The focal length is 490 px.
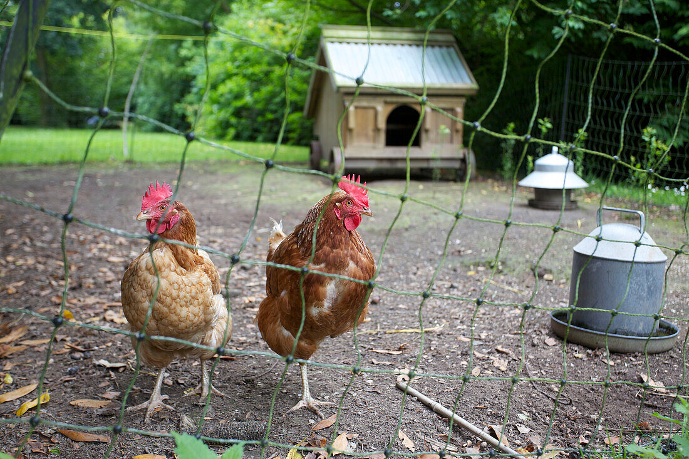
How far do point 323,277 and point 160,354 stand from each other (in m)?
0.88

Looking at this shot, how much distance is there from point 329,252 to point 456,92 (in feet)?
19.0

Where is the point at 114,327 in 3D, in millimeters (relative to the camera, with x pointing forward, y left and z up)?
(3215, 1515, -645)

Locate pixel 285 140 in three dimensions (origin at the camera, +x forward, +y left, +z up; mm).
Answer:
(15617, 1877, 2851)

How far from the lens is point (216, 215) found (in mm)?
6199

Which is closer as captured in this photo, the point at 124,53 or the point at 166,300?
the point at 166,300

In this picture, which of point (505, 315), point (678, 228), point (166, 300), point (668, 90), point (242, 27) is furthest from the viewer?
point (242, 27)

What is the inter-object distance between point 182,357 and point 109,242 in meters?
3.04

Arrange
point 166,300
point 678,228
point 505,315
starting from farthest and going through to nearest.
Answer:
point 678,228 → point 505,315 → point 166,300

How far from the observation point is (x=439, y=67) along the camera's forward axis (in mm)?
7613

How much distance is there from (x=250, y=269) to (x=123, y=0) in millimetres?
3624

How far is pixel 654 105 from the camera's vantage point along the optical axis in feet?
23.4

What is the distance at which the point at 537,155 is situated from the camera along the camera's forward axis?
8453mm

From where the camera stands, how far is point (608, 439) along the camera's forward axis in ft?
6.47

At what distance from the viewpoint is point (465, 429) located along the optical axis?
2.17 metres

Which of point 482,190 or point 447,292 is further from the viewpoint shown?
point 482,190

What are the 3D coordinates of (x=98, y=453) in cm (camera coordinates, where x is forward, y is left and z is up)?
(206, 104, -95)

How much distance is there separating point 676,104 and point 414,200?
6965 millimetres

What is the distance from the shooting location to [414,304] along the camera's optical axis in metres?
3.70

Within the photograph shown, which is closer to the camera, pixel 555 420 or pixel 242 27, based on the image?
pixel 555 420

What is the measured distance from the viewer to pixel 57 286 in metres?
3.77

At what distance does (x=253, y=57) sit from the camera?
15.9 metres

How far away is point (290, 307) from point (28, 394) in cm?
140
